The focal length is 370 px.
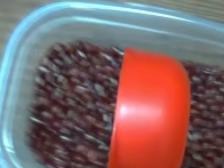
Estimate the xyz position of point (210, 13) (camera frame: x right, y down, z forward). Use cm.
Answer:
(7.7, -5.4, 29.3)

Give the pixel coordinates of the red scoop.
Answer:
(150,123)

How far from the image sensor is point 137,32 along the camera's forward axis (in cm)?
22.5

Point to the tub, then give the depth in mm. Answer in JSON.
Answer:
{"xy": [13, 73], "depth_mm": 210}

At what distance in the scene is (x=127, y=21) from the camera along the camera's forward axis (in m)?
0.22

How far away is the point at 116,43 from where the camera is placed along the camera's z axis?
24.3 cm

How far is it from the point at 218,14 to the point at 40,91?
0.497 ft

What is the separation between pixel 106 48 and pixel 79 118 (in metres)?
0.05

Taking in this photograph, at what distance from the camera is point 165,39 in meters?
0.23

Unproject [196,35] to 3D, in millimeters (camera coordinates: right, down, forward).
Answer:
(49, -28, 219)

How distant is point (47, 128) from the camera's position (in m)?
0.24

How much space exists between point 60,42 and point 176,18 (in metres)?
0.07

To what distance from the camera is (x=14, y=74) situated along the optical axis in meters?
0.21

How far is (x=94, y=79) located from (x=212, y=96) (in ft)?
0.26

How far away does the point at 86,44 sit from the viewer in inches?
9.68

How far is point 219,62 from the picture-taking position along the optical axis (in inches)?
9.23
